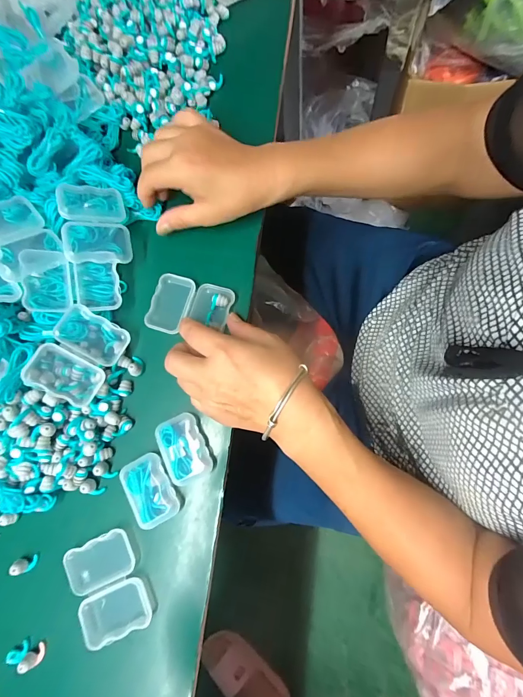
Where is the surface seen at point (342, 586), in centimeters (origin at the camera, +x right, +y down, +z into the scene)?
(22.3, 65.5, 93.5)

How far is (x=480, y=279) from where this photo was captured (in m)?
0.27

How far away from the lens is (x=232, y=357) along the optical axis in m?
0.25

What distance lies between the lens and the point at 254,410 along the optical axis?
25.3 centimetres

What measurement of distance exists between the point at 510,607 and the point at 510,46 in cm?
88.0

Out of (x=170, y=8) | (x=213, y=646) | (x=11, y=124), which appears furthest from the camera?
(x=213, y=646)

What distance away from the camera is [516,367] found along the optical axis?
20.7cm

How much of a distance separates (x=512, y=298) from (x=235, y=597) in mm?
1022

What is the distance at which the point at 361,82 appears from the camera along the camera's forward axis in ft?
2.77

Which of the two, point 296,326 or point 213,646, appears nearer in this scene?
point 296,326

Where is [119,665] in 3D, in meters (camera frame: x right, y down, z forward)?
(-0.113, 0.252, 0.271)

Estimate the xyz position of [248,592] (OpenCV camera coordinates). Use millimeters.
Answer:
(-36, 670, 934)

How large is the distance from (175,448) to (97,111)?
1.185 feet

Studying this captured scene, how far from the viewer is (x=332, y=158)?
0.29 meters

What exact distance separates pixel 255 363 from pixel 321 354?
318 millimetres

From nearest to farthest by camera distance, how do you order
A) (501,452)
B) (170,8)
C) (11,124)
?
(501,452) → (11,124) → (170,8)

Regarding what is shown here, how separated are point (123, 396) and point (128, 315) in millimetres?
78

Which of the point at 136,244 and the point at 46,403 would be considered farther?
the point at 136,244

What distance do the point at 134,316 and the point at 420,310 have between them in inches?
11.30

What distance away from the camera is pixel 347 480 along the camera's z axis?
250 mm

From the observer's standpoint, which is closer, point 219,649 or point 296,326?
point 296,326

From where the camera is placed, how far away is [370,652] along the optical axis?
87.7 cm

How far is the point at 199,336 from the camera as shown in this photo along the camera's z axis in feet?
0.87
